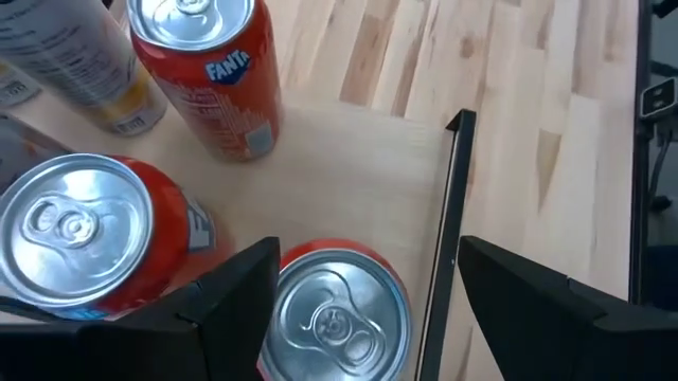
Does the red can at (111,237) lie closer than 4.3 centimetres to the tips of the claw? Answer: No.
